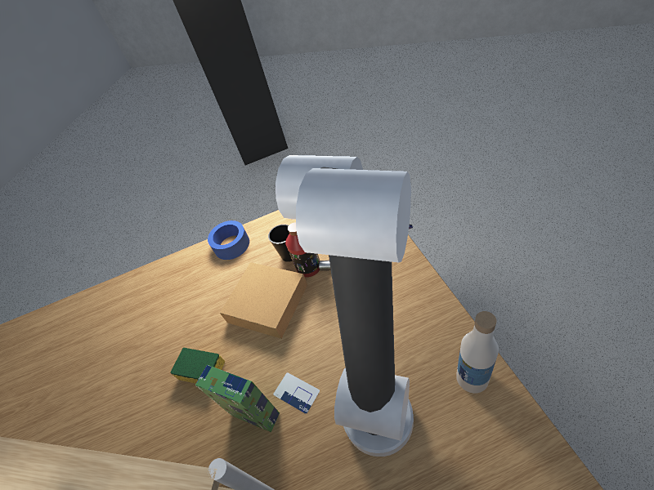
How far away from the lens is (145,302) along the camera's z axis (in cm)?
105.4

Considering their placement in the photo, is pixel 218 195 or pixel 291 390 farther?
pixel 218 195

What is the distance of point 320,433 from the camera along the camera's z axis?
0.756 m

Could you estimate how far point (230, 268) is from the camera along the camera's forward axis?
107.6 cm

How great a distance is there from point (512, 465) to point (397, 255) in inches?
19.83

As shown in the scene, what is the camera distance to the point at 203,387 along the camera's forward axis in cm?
67.7

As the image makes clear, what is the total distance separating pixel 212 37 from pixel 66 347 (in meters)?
1.660

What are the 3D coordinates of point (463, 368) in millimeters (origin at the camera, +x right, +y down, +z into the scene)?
(244, 222, 701)

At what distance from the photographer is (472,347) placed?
0.642 metres

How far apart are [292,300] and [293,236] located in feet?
0.499

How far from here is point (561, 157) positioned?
2081 millimetres

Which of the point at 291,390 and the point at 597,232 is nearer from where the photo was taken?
the point at 291,390

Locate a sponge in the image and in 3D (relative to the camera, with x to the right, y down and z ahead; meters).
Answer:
(194, 364), at (-0.290, 0.263, 0.859)

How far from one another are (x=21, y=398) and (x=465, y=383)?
3.329 feet

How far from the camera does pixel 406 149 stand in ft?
7.779

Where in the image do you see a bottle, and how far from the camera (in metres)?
(477, 354), 0.640 metres

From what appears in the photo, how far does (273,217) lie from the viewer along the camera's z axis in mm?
1174

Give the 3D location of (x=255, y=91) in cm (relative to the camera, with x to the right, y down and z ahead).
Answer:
(-41.4, -89.3, 226.8)

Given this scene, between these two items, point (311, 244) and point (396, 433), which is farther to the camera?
point (396, 433)

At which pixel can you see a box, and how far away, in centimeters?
(238, 397), 65.4 centimeters
